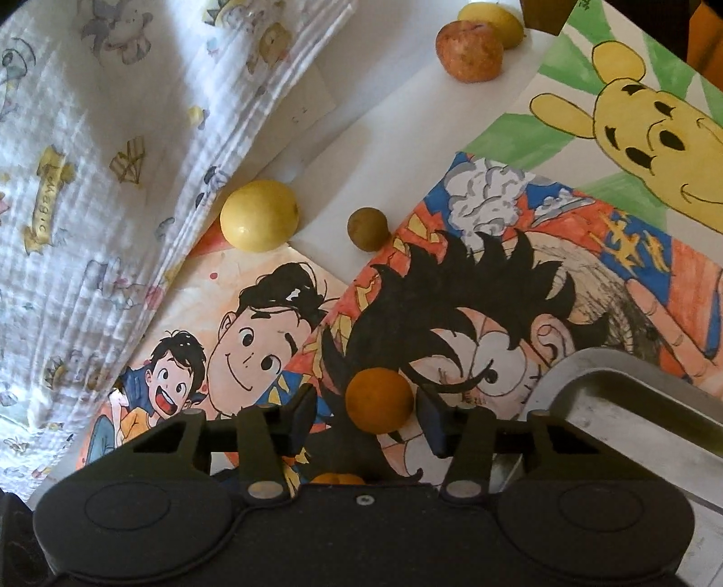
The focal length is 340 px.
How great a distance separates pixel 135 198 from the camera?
18.1 cm

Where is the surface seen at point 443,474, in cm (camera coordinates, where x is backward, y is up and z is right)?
(-15.0, -8.0, 3.9)

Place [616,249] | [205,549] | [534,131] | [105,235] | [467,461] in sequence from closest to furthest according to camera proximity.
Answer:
[205,549], [467,461], [616,249], [105,235], [534,131]

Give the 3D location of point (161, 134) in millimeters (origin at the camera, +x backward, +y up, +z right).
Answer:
(-172, 118, -135)

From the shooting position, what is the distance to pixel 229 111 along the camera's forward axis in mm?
187

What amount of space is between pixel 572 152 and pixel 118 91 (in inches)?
11.84

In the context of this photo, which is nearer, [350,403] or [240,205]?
[350,403]

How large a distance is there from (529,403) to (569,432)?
0.228ft

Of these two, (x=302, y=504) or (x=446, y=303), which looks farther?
(x=446, y=303)

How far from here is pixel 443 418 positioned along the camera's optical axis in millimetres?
99

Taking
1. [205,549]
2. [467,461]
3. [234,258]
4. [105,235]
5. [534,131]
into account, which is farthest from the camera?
[234,258]

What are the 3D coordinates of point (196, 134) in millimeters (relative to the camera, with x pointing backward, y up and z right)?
(-188, 122, -116)

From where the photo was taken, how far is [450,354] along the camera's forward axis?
17.2 centimetres

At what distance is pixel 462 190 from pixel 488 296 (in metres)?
0.079

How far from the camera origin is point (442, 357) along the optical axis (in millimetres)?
173

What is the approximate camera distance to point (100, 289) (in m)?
0.193

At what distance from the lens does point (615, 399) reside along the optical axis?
122 mm

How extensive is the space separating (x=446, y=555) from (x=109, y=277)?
25.9cm

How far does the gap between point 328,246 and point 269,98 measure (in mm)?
120

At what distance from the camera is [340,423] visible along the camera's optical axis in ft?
0.595

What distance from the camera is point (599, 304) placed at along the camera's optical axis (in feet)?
0.474

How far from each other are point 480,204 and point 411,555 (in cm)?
19.9

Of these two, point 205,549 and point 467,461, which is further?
point 467,461
